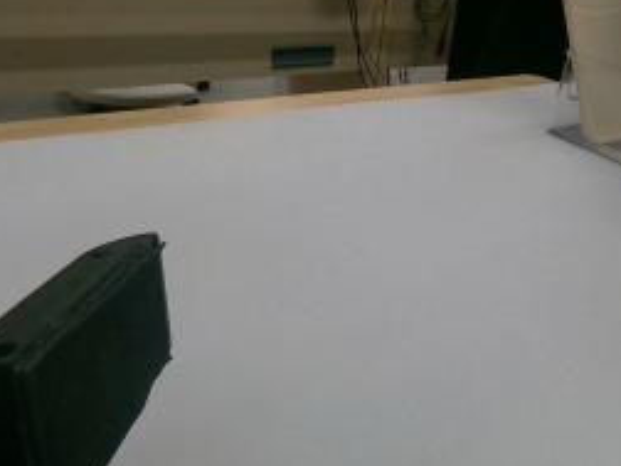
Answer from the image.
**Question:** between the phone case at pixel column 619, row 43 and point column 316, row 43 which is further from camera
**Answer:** Point column 316, row 43

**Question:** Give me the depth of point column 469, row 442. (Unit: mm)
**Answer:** 186 millimetres

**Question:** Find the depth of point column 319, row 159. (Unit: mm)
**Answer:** 388 millimetres

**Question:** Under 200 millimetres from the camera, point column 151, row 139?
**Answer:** No

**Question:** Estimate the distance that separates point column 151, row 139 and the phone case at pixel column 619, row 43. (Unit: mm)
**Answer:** 407 millimetres

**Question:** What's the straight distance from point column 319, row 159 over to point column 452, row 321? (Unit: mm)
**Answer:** 184 millimetres

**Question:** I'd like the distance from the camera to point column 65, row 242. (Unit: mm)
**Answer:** 279 millimetres

